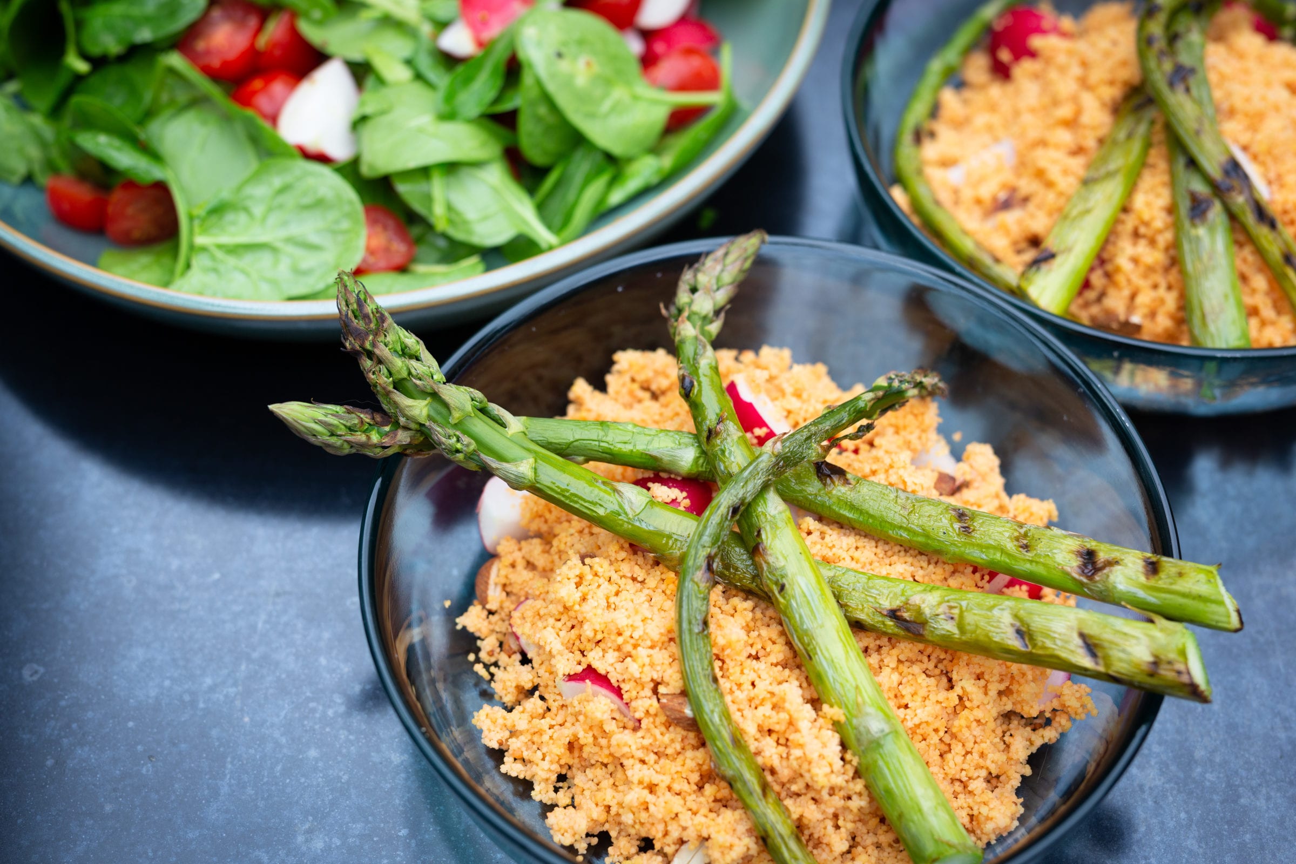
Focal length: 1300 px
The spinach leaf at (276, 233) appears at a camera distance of 11.4 inches.
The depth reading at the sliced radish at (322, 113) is 12.0 inches.
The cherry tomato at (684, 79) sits 12.3 inches from the camera.
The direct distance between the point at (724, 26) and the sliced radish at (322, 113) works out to 4.2 inches.
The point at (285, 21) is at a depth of 12.5 inches.
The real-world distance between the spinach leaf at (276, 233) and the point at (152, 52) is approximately 2.7 inches.
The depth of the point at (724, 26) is 13.3 inches.
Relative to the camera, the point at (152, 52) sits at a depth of 12.4 inches.
